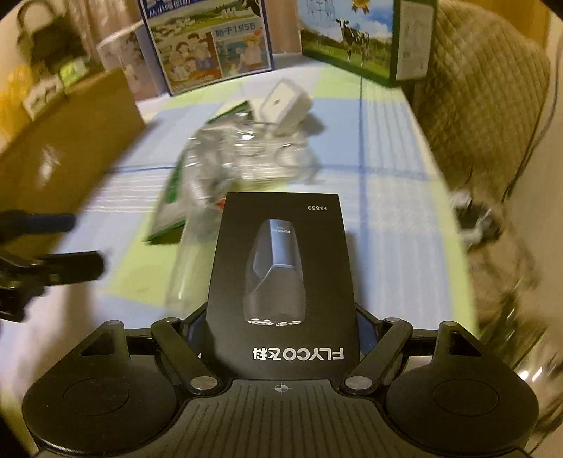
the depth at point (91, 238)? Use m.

0.254 meters.

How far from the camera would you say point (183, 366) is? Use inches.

Approximately 2.5 inches.

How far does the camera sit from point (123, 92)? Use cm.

31.3 centimeters or so.

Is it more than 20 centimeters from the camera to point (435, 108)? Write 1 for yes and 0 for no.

1

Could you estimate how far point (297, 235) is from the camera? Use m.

0.143 meters from the camera.

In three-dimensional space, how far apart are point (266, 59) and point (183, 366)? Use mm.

About 546 millimeters.

